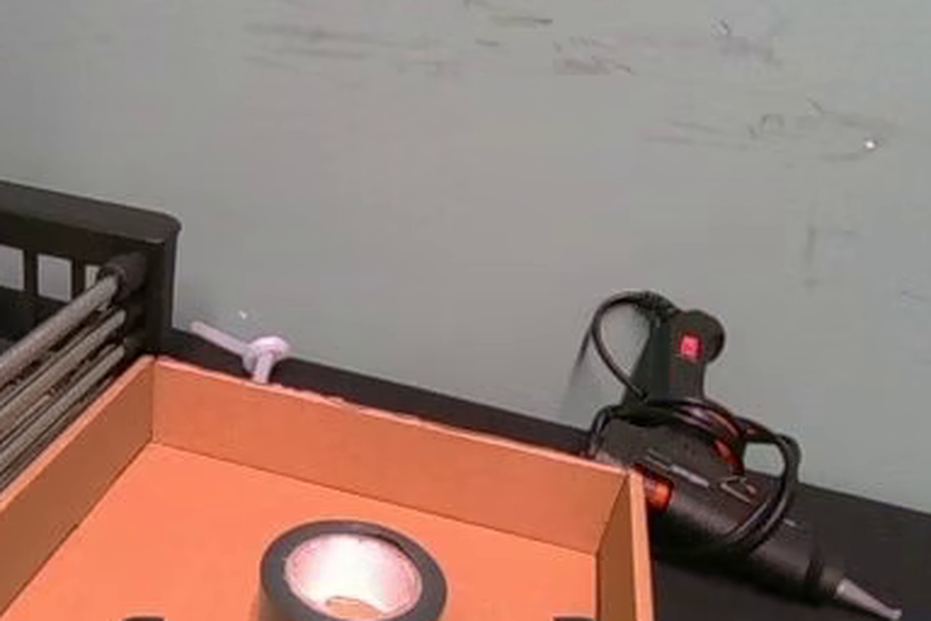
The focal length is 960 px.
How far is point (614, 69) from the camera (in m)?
0.404
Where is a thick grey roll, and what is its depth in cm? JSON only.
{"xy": [355, 595], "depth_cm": 32.7}
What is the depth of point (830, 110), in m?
0.387
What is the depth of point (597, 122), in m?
0.415
